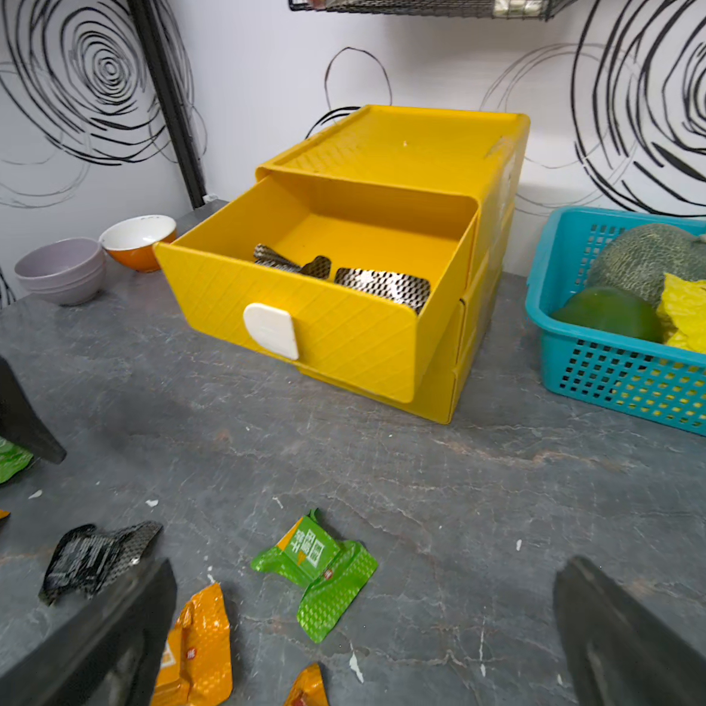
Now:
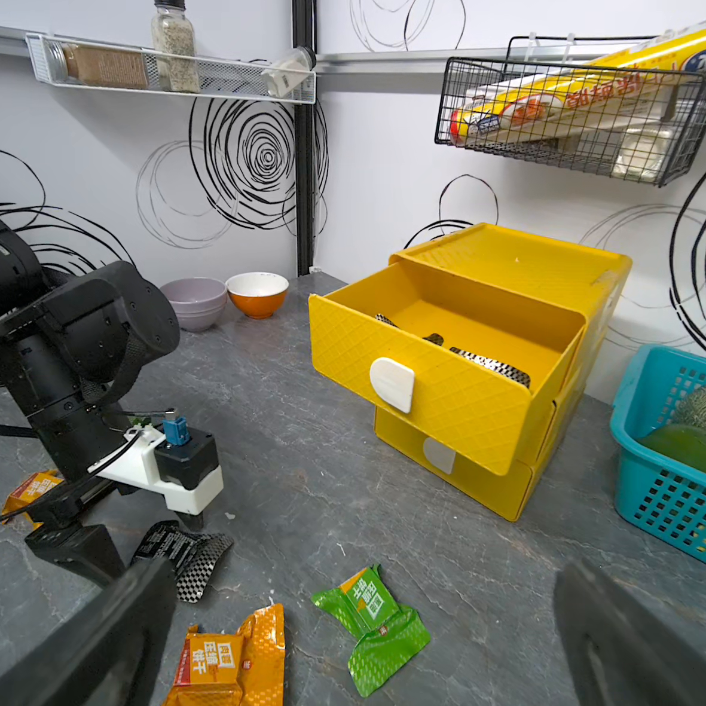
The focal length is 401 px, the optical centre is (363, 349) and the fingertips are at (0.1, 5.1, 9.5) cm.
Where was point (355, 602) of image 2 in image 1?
[294, 557]
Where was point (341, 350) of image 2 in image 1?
[211, 302]
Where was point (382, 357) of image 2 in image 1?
[252, 303]
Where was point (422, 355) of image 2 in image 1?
[295, 292]
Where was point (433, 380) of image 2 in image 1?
[314, 317]
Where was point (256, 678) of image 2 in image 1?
[202, 665]
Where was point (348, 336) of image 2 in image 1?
[212, 285]
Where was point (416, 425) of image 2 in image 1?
[313, 368]
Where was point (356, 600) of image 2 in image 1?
[295, 554]
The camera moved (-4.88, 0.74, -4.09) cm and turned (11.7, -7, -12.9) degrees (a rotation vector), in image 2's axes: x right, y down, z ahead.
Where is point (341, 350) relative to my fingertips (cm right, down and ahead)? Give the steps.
In image 1: (211, 302)
Lens distortion: small
Without the rotation = (211, 302) rotated by (-11.7, 7, 12.9) degrees = (270, 358)
Shift in x = 270 - 341 = -71 px
Pixels from centre = 270 - 363 = -93 px
Depth = (focal length * move right - pixels from centre * move ahead) / shift = (401 * (-4.88) - (-93) * (-4.09)) / (-71) = (-1956.88 - 380.37) / (-71) = -2337.25 / (-71) = 32.9 cm
Right of the camera = (x - centre x) * depth / focal length = (341 - 363) * 32.9 / 401 = -1.8 cm
Down from the camera = (y - centre y) * depth / focal length = (350 - 349) * 32.9 / 401 = 0.1 cm
From the fingertips = (right, down, depth) - fingertips = (-1.8, 0.1, 32.9) - (0.1, 5.1, 9.5) = (-1.9, -5.0, 23.4) cm
If I closed now, would that point be between the fingertips? no
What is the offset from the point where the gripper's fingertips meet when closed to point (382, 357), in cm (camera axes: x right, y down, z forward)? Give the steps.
In image 1: (252, 303)
Lens distortion: small
Without the rotation = (252, 303) rotated by (-11.7, 7, 12.9) degrees = (307, 367)
Shift in x = 307 - 382 = -75 px
Pixels from centre = 307 - 363 = -56 px
Depth = (focal length * move right - pixels from centre * move ahead) / shift = (401 * (-4.88) - (-56) * (-4.09)) / (-75) = (-1956.88 - 229.04) / (-75) = -2185.92 / (-75) = 29.1 cm
Right of the camera = (x - centre x) * depth / focal length = (382 - 363) * 29.1 / 401 = 1.4 cm
Down from the camera = (y - centre y) * depth / focal length = (357 - 349) * 29.1 / 401 = 0.6 cm
From the fingertips = (right, down, depth) - fingertips = (1.4, 0.6, 29.1) - (0.1, 5.1, 9.5) = (1.3, -4.5, 19.6) cm
If I closed now, would that point be between the fingertips? no
